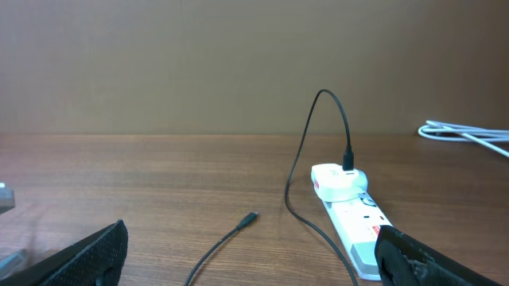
**What is the depth gap between the gripper fingertips and the socket, along the approach direction only?**
18.9 cm

**Where does the socket sit laterally compared with the fingertips?**
12.9 cm right

